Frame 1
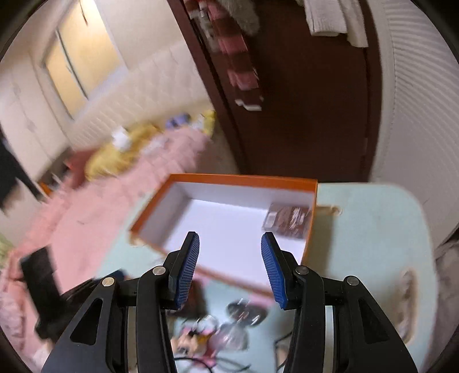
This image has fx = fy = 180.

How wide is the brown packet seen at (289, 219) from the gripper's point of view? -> 1.6 inches
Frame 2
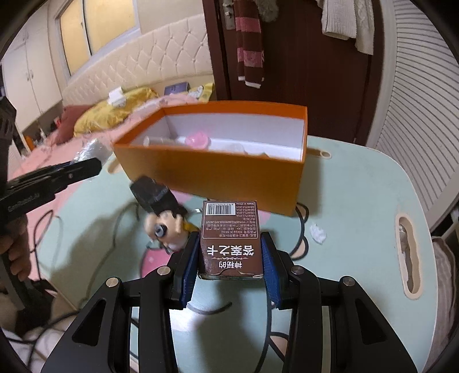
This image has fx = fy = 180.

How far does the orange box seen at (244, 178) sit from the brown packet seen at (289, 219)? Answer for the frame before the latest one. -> 3.1 inches
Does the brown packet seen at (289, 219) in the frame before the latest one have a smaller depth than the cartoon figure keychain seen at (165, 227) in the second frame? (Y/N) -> N
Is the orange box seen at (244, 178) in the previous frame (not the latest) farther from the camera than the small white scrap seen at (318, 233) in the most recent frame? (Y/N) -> Y
